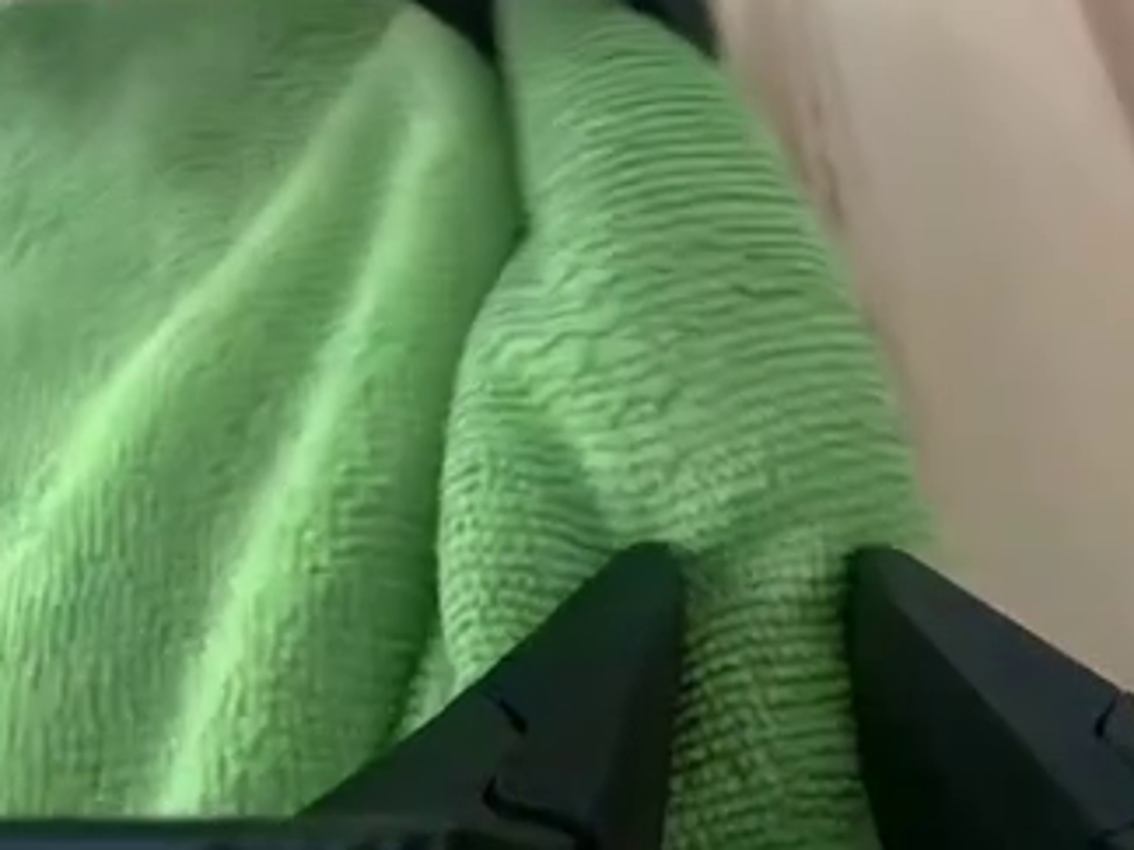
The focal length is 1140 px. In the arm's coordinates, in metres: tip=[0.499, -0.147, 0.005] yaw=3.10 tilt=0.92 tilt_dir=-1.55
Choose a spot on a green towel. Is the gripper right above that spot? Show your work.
Green towel: at (159, 330)
Going straight down, the gripper lands at: (782, 602)
Gap right in the image ≈ -0.078 m
Gap up in the image ≈ 0.043 m
Image right, in the arm's axes = (cos(yaw), sin(yaw)) = (cos(3.10), sin(3.10)) = (-0.999, 0.042)
Image up, in the arm's axes = (-sin(yaw), cos(yaw)) = (-0.042, -0.999)
Move = gap right × image right + gap up × image up = -0.078 × (-0.999, 0.042) + 0.043 × (-0.042, -0.999) = (0.076, -0.046) m
Goal = tip + move = (0.499, -0.147) + (0.076, -0.046) = (0.575, -0.193) m
Length of the move = √(0.076² + (-0.046)²) = 0.089 m
Lined up (within 0.02 m)? 0.089 ≥ 0.02, so no
